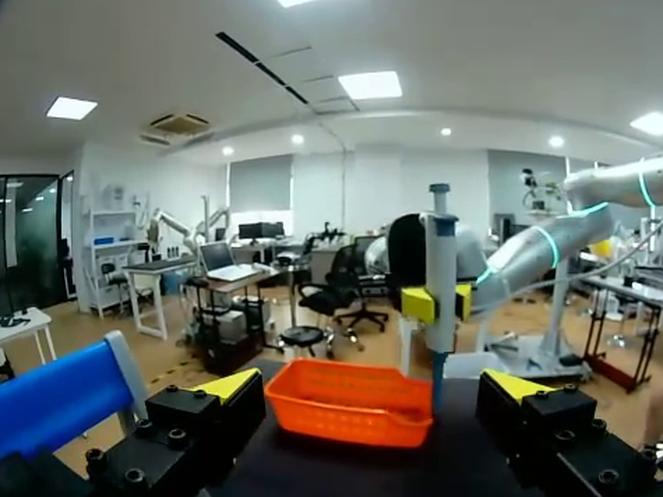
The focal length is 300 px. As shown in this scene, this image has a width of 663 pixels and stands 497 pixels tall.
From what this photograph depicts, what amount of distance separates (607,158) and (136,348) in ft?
24.565

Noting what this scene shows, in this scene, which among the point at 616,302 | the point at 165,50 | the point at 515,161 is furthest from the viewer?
the point at 515,161

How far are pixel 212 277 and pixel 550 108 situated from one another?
401.2 centimetres

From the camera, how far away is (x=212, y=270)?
2.165 m

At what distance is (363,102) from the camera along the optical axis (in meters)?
3.393

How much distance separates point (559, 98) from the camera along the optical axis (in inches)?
88.47

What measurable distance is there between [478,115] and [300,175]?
11.701ft

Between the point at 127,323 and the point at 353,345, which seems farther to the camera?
the point at 127,323

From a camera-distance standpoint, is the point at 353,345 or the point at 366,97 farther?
the point at 366,97

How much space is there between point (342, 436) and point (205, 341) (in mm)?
2045

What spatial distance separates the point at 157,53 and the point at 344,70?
70.12 inches

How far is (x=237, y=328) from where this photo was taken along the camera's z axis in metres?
2.578

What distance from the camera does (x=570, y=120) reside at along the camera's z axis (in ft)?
8.898

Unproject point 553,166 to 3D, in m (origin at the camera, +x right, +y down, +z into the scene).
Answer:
(4.053, -1.615, 4.235)

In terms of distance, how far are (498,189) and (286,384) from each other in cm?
529.7

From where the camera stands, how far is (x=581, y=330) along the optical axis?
2.372 m

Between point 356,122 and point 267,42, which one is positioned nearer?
point 267,42

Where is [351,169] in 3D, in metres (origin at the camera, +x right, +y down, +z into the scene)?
(0.347, -1.490, 5.458)

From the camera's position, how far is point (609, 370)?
1380 mm

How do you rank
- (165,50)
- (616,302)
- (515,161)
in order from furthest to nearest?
(515,161)
(616,302)
(165,50)

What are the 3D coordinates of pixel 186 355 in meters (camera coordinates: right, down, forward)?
(-1.348, 0.936, 2.345)

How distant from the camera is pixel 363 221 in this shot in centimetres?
531.8

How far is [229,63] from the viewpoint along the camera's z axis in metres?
2.233
